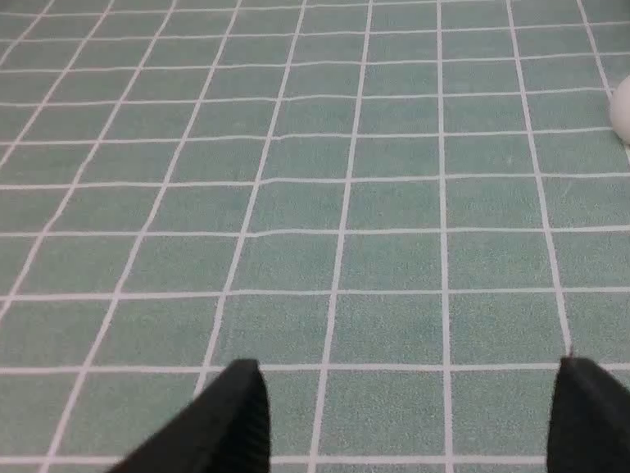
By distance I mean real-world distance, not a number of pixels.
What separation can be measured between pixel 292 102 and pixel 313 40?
0.250 feet

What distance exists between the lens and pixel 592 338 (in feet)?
0.951

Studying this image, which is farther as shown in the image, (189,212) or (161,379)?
(189,212)

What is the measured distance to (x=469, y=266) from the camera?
0.331 meters

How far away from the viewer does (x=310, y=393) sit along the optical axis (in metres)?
0.292

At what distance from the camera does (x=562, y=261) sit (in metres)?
0.324

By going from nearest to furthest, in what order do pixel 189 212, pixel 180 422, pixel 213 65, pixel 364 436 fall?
pixel 180 422 → pixel 364 436 → pixel 189 212 → pixel 213 65

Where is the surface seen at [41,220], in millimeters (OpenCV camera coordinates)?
(-142, -9, 405)

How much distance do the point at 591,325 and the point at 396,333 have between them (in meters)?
0.080

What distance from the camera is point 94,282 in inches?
14.25

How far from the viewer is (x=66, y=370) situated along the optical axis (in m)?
0.325

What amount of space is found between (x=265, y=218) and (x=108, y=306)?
0.085 metres

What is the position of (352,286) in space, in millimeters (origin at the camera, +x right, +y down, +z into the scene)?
(17, 23, 332)

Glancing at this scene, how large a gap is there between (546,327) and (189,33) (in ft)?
1.163

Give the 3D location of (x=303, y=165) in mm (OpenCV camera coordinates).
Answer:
(-6, -39, 407)

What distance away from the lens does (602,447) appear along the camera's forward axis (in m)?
0.089

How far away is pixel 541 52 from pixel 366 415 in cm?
28.8

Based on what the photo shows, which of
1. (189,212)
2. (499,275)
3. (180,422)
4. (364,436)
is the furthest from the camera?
(189,212)

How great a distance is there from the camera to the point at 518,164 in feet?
1.247

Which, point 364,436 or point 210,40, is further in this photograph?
point 210,40

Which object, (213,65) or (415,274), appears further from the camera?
(213,65)

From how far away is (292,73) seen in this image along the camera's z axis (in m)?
0.482

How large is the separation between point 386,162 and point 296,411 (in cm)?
15.9
